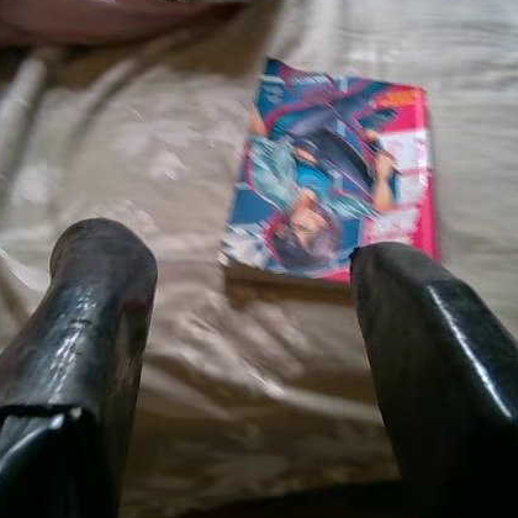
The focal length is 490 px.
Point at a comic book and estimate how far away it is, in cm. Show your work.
Position in the image: (333, 174)
Endpoints: (242, 160), (433, 198)
Apparent size = √((433 - 242)² + (198 - 160)²) = 195 px
Actual size ≈ 14.0 cm
Depth = focal length · actual size / apparent size = 490 · 14.0 / 195 = 35.2 cm
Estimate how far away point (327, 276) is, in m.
0.316
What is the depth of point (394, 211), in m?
0.344
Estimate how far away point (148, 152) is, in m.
0.385
